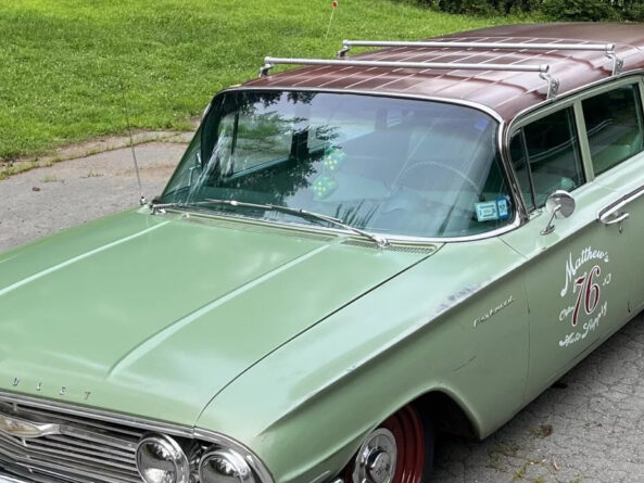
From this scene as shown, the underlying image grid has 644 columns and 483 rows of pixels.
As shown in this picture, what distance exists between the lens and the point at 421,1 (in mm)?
22194

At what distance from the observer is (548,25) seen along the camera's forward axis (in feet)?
20.7

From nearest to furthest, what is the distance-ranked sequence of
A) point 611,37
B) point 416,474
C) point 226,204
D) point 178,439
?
1. point 178,439
2. point 416,474
3. point 226,204
4. point 611,37

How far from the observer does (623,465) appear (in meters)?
3.71

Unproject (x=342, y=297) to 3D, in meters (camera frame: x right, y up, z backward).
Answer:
(0.07, -0.19, -3.10)

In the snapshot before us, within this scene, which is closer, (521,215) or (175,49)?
(521,215)

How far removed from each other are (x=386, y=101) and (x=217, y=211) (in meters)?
0.85

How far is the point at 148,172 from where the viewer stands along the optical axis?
871 cm

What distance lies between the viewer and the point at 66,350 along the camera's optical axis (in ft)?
9.50

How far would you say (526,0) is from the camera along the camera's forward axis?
75.2 feet

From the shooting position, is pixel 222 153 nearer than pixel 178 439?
No

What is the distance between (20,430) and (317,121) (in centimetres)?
183

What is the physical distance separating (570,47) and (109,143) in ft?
20.5

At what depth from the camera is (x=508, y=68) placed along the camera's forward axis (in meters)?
4.25

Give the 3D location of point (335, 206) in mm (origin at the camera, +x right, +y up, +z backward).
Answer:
(53, 140, -3730)

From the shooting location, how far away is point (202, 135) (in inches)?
171

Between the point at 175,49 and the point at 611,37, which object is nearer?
the point at 611,37

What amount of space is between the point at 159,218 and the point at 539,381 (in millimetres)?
1746

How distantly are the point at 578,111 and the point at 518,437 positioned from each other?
150cm

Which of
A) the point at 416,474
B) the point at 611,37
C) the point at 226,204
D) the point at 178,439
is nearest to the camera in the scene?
the point at 178,439

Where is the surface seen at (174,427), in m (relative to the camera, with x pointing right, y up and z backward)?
(-0.41, -0.51, -2.58)

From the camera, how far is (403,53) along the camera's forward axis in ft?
16.1

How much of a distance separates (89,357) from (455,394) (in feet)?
4.05
